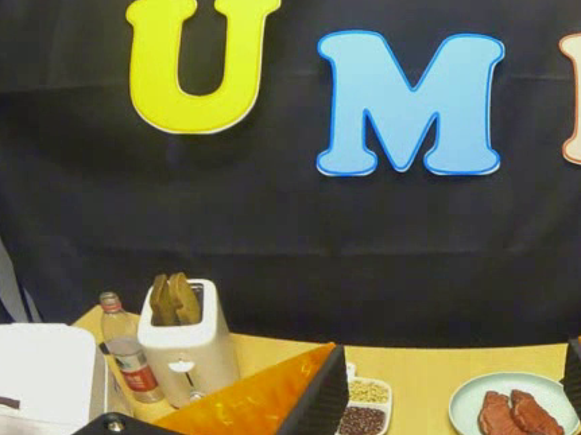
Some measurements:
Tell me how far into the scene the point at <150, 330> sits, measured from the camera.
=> Looks like 59.9 centimetres.
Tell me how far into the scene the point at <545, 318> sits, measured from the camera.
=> Looks like 78.9 centimetres.
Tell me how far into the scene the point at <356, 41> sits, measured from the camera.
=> Looks like 75.2 centimetres.
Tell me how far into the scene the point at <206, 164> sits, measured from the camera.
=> Looks like 86.4 centimetres.
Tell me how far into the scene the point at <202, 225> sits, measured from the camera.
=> Looks like 89.7 centimetres.
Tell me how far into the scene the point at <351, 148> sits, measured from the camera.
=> Looks like 80.5 centimetres.
